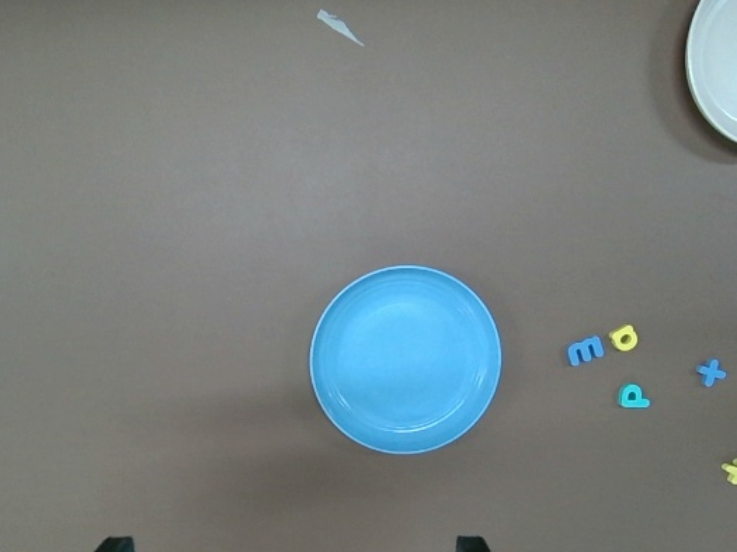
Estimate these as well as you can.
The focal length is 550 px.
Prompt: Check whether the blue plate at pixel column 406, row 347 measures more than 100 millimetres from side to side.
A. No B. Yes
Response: B

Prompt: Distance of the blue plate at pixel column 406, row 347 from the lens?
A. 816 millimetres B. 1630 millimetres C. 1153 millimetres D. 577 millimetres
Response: D

